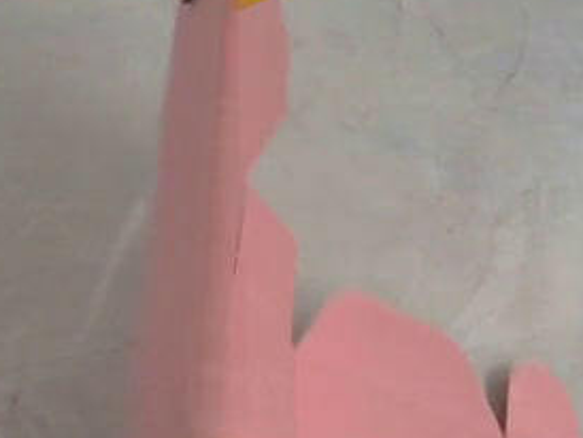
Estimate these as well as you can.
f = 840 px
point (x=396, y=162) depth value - 40.3 centimetres
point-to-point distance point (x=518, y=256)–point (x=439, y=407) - 8.8 centimetres
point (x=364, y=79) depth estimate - 42.5 centimetres
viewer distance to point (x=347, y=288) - 36.2 centimetres
